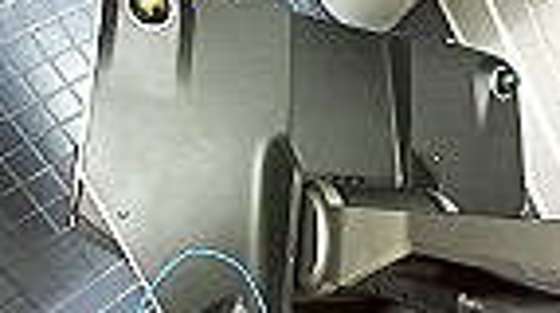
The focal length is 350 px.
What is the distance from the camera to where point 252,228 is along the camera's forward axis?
1.295 ft

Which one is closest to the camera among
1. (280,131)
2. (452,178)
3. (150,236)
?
(150,236)

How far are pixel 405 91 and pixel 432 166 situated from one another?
0.378 ft

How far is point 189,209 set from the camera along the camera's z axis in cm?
37.8

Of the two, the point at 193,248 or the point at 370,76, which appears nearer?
the point at 193,248

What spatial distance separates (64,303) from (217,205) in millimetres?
430

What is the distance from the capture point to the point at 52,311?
599 millimetres

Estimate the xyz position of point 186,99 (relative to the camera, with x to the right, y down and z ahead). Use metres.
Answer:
(-0.106, -0.064, 0.399)

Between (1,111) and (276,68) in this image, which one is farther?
(1,111)

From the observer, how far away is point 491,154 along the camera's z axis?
0.543 meters

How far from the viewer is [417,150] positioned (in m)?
0.492

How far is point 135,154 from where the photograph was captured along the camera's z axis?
0.371 m

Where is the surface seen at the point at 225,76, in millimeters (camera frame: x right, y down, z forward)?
(-65, -94, 420)

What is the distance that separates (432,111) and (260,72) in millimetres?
261

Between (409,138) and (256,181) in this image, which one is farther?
(409,138)

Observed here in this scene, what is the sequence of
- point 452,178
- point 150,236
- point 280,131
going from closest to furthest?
point 150,236, point 280,131, point 452,178

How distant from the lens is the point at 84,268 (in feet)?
2.031

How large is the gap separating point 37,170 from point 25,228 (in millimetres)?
102

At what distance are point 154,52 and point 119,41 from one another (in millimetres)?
37

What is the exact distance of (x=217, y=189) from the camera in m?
0.391

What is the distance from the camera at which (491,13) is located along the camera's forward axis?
967 millimetres

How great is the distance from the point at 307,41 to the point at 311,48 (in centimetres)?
1.3

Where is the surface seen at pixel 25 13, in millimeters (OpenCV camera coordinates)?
(-434, -243, 610)
